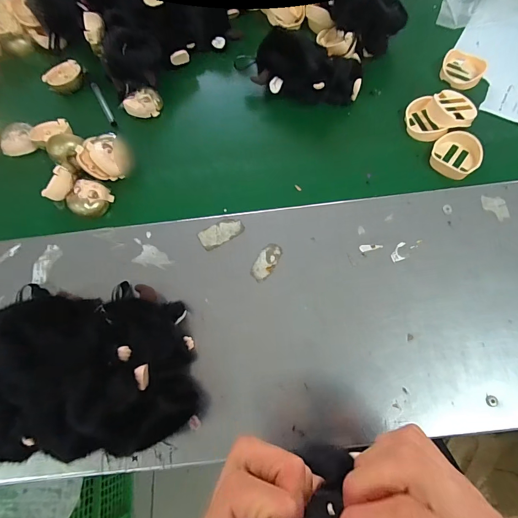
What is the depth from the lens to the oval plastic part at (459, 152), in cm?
41.1
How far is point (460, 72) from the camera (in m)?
0.456
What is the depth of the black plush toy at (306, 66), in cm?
43.7
